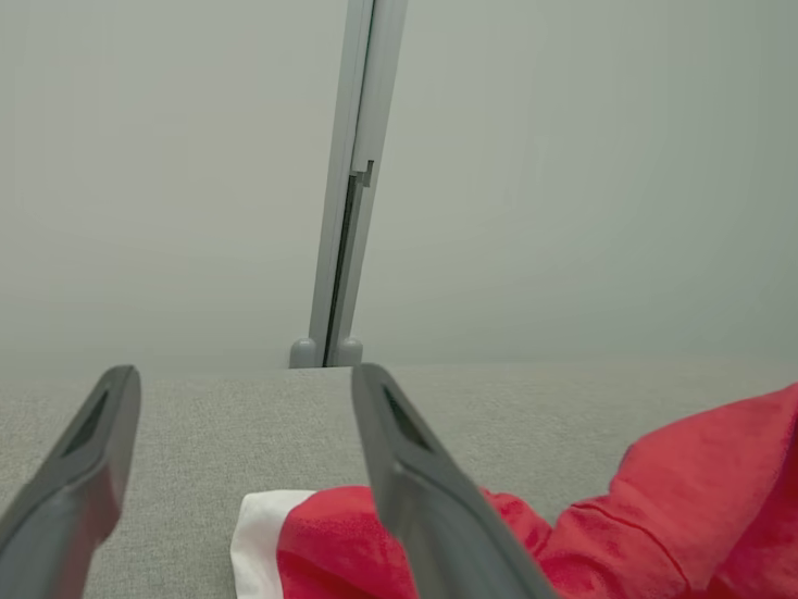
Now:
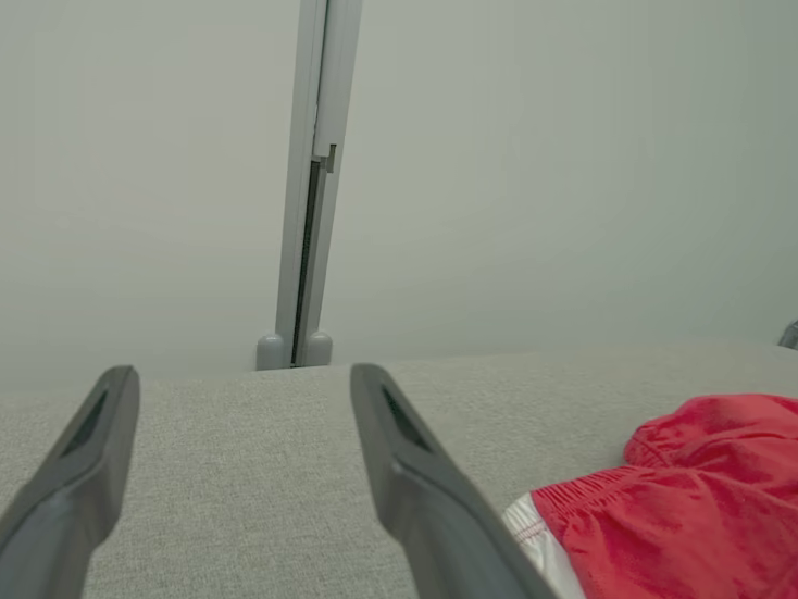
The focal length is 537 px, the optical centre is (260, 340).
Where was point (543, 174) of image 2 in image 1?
[572, 192]
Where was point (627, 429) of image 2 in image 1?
[644, 431]
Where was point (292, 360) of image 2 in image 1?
[323, 363]
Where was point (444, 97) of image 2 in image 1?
[478, 117]
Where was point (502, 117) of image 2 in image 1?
[534, 138]
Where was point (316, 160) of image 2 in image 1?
[354, 174]
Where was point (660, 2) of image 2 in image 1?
[690, 31]
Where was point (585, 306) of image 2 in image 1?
[611, 321]
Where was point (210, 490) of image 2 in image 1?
[263, 466]
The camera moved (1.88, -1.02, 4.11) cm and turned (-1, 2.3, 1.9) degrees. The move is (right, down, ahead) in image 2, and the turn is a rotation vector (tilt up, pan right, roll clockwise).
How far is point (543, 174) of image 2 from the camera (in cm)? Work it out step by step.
Match in image 1: (572, 192)
Lens distortion: small
Without the rotation = (572, 192) rotated by (1, -2.3, -1.9) degrees = (540, 175)
Parallax in x = 540 − 543 = -3 px, too small to triangulate
Depth ≈ 75.0 cm
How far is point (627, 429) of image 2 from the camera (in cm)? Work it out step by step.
Match in image 1: (644, 431)
Lens distortion: small
Without the rotation = (644, 431) rotated by (1, -2.3, -1.9) degrees = (614, 407)
Parallax in y = 407 − 429 = -22 px
Pixels from centre = 407 − 340 = 67 px
Depth = (focal length × move down − pixels from centre × move ahead) / parallax = (537 × (-1.02) − 67 × 4.11) / (-22) = (-547.74 − 275.37) / (-22) = -823.11 / (-22) = 37.4 cm
